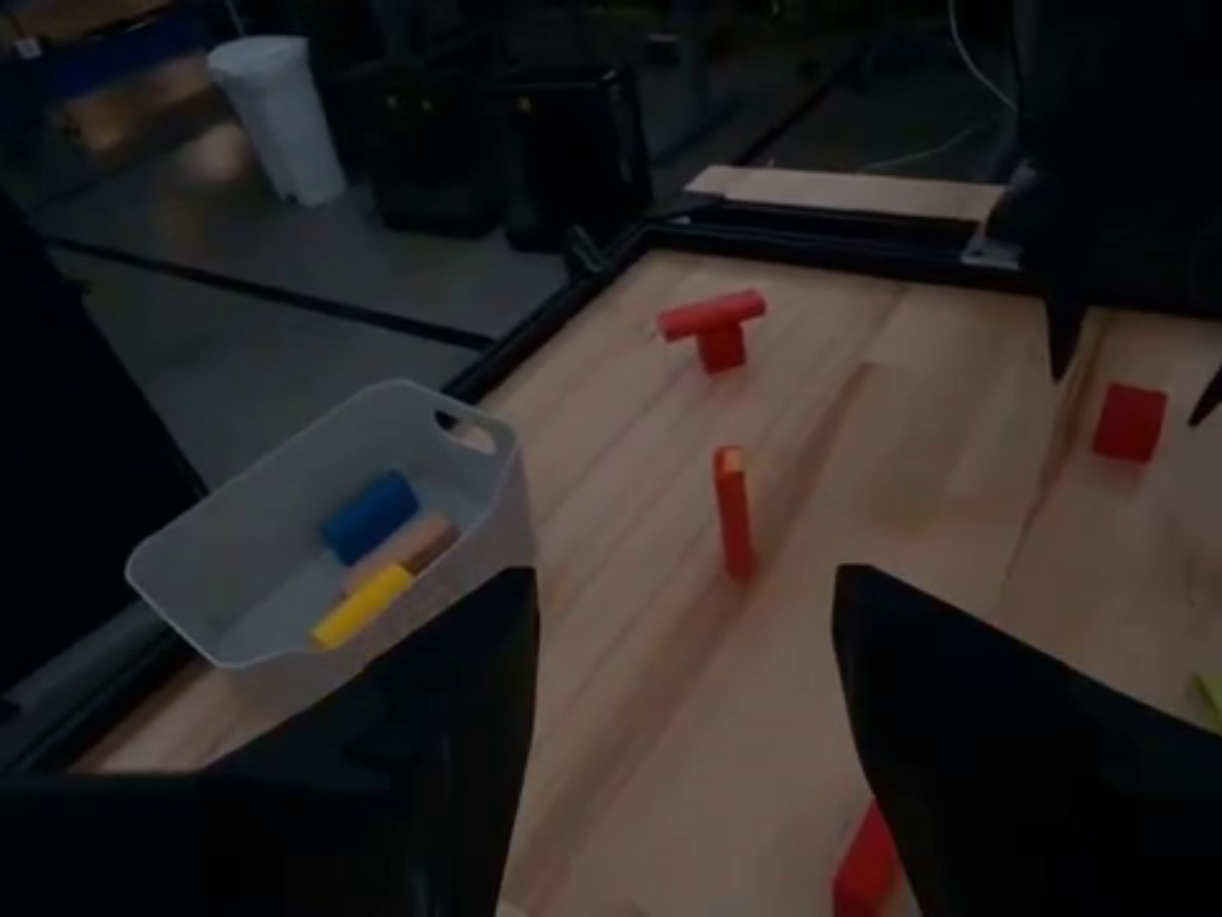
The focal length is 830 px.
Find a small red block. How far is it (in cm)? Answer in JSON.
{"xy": [1134, 406], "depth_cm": 46.2}
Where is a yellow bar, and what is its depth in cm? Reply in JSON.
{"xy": [370, 599], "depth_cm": 45.3}
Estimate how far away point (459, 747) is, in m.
0.07
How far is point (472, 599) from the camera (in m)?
0.09
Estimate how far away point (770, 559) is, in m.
0.47
